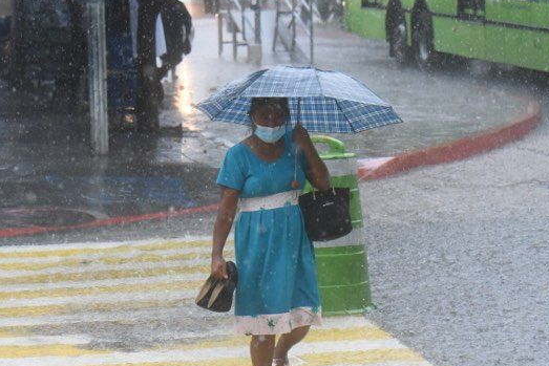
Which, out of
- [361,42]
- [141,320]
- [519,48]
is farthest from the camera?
[361,42]

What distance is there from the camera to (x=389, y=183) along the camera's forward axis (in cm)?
1320

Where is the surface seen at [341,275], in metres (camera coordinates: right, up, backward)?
(0.37, -0.52, -7.59)

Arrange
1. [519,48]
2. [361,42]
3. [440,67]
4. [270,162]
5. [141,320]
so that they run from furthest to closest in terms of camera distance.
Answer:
1. [361,42]
2. [440,67]
3. [519,48]
4. [141,320]
5. [270,162]

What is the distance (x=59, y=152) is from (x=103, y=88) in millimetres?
1150

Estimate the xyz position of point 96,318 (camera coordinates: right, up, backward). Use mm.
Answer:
(-1036, -786, -7885)

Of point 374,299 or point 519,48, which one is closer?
point 374,299

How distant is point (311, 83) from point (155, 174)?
7765 mm

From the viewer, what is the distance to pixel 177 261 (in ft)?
30.8

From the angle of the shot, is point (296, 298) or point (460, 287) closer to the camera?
point (296, 298)

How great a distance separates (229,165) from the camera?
578cm

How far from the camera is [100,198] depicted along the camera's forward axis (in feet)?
40.0

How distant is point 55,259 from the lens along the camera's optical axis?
958cm

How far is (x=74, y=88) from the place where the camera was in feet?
65.5

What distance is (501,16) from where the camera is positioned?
2290 cm

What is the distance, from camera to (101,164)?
1424 cm

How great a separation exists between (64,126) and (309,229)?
12.5 meters

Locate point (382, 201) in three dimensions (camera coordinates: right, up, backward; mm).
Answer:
(950, -166, -11980)

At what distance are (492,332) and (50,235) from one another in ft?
14.5

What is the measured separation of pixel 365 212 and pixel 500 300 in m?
3.40

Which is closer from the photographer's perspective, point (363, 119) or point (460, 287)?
point (363, 119)

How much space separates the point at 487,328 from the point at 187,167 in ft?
23.1

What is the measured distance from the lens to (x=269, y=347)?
5.87 metres
